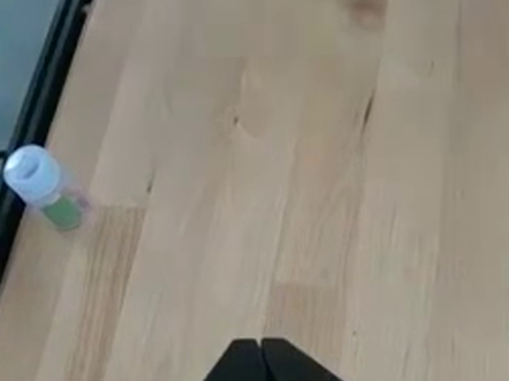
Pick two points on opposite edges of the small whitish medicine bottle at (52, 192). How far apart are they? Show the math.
Actual size ≈ 6.5 cm
Endpoints: (12, 153), (80, 220)
Size in the image = sqrt((80 - 12)^2 + (220 - 153)^2) = 95 px
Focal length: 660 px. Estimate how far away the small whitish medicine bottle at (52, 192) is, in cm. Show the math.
Depth = focal length * actual size / size in the image = 660 * 6.5 / 95 = 45.2 cm
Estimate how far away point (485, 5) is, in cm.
44.0
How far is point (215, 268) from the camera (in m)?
0.420
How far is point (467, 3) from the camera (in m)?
0.445
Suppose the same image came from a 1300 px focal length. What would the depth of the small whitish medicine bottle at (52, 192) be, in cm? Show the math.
Depth = focal length * actual size / size in the image = 1300 * 6.5 / 95 = 88.9 cm
